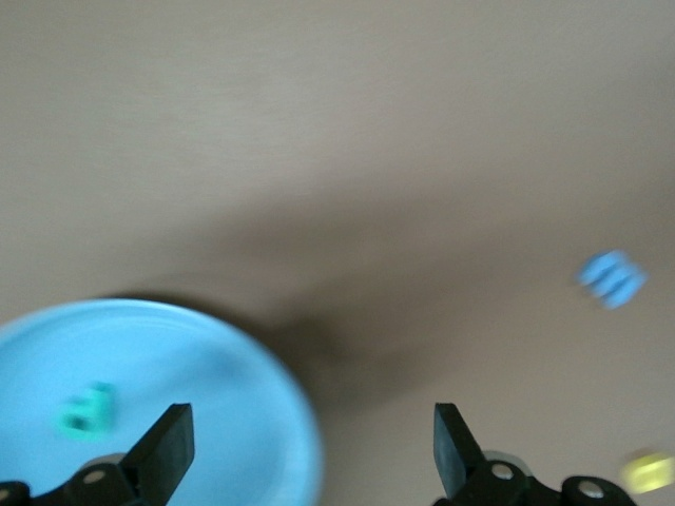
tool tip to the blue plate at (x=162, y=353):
106 millimetres
